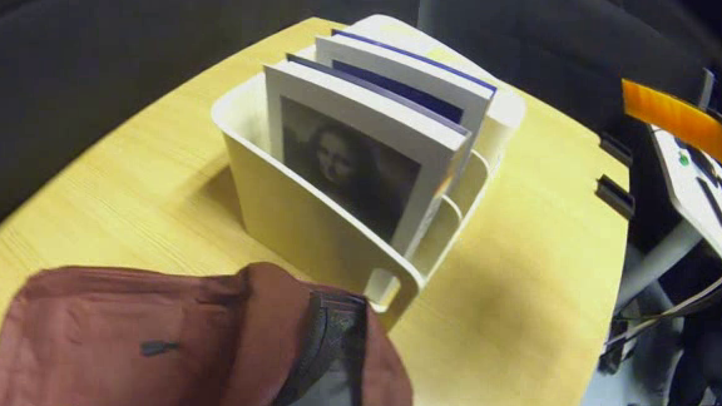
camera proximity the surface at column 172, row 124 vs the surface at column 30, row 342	surface at column 30, row 342
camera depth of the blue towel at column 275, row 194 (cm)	not in this picture
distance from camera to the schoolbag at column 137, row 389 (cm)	26.6
